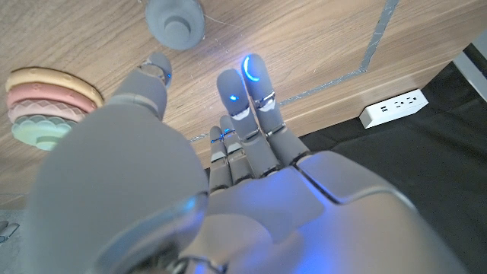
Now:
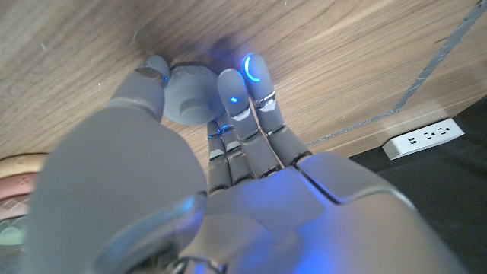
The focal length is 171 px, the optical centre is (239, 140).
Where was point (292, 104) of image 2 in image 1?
[264, 46]
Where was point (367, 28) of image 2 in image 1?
out of view
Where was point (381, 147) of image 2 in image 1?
[358, 117]
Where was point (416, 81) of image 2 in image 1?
[374, 36]
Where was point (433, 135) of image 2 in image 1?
[402, 103]
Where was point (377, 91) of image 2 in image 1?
[341, 43]
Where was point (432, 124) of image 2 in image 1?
[403, 94]
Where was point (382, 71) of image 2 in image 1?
[340, 19]
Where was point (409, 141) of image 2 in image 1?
[381, 109]
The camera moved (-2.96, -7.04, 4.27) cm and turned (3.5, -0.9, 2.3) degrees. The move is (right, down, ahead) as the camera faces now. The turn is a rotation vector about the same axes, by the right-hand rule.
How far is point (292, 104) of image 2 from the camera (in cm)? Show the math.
Match in image 1: (264, 46)
Lens distortion: small, but non-square pixels can throw off triangulation
Depth by eye ≈ 20.9 cm
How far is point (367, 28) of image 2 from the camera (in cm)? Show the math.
Match in image 1: out of view, so can't triangulate
Depth by eye ≈ 14.1 cm
